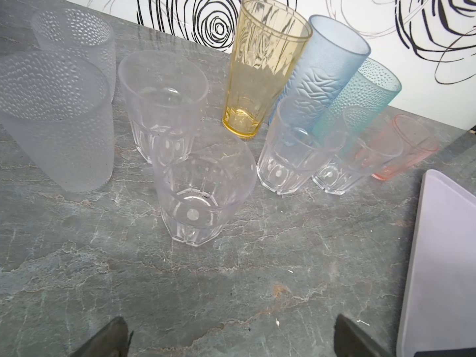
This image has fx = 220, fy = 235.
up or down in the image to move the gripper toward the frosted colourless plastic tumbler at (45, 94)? up
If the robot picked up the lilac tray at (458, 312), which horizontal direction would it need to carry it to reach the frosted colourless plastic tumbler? left
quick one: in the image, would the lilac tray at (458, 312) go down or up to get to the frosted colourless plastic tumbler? up
